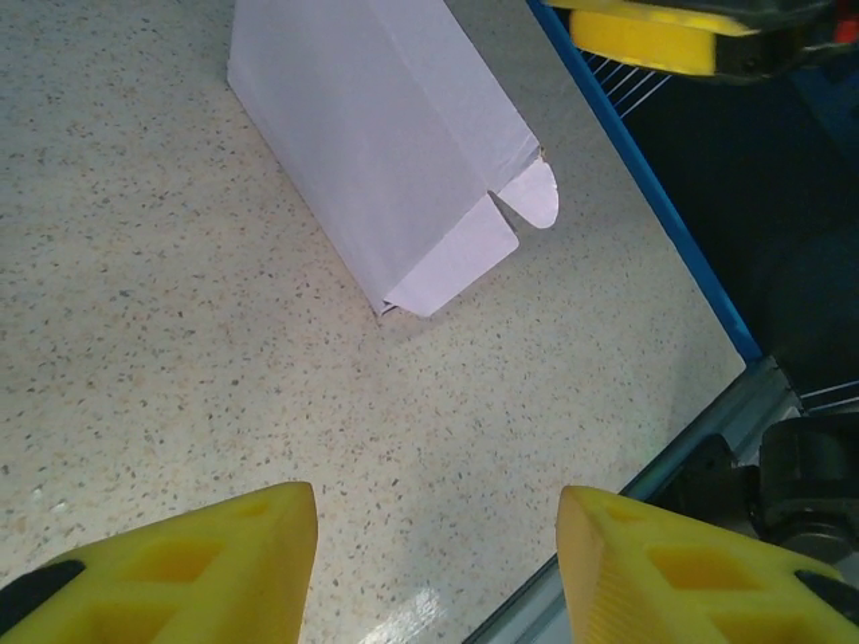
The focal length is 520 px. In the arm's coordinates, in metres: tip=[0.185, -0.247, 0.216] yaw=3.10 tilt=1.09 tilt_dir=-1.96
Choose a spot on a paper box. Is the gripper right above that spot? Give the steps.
Paper box: at (385, 117)
Where the gripper would land: (200, 570)
Gap right in the picture ≈ 0.018 m
Gap up in the picture ≈ 0.194 m
Picture right, in the arm's axes = (cos(yaw), sin(yaw)) = (cos(3.10), sin(3.10)) = (-0.999, 0.042)
Picture up, in the arm's axes = (-sin(yaw), cos(yaw)) = (-0.042, -0.999)
Move = gap right × picture right + gap up × picture up = 0.018 × (-0.999, 0.042) + 0.194 × (-0.042, -0.999) = (-0.026, -0.193) m
Target = tip + move = (0.185, -0.247) + (-0.026, -0.193) = (0.159, -0.440) m
Distance to move = √((-0.026)² + (-0.193)²) = 0.195 m
Lined up (within 0.02 m)? 0.195 ≥ 0.02, so no
